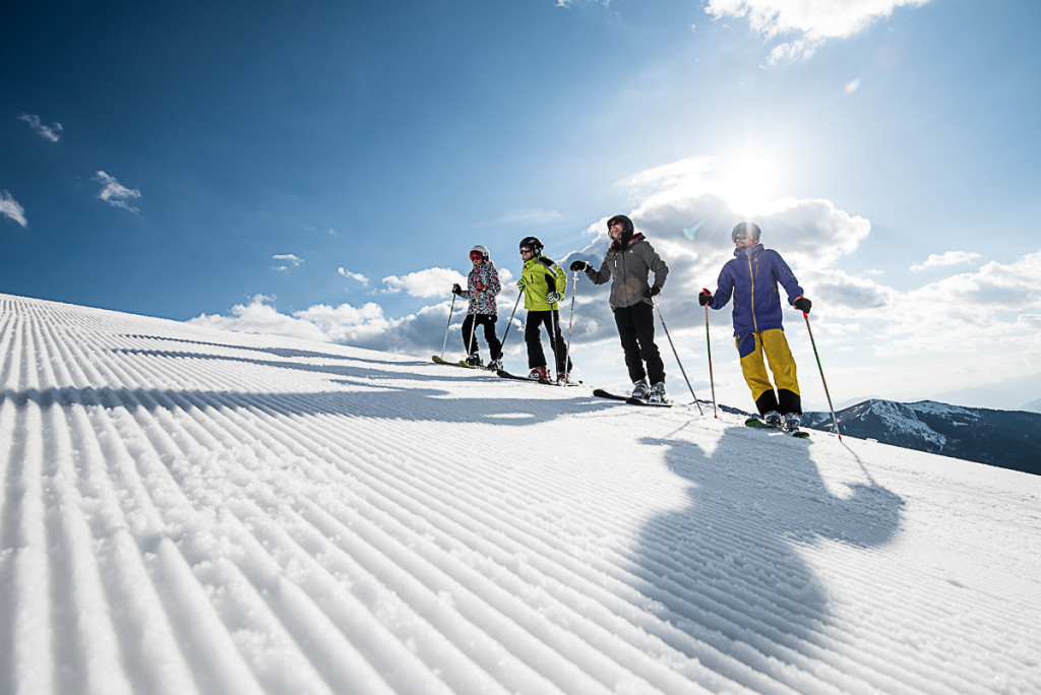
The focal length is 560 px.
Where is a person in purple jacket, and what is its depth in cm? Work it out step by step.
Location: (762, 323)
Opposite edges: (741, 224), (783, 428)
Size in pixels = sqrt((783 - 741)^2 + (428 - 224)^2) = 208 px
True size ≈ 168.6 cm
Depth = focal length * true size / size in pixels = 560 * 168.6 / 208 = 453.9 cm
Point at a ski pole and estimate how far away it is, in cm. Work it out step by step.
Location: (822, 375)
Opposite edges: (804, 311), (840, 440)
Size in pixels = sqrt((840 - 804)^2 + (440 - 311)^2) = 134 px
True size ≈ 114.3 cm
Depth = focal length * true size / size in pixels = 560 * 114.3 / 134 = 477.7 cm
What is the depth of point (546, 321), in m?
6.34
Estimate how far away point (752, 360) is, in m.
4.51
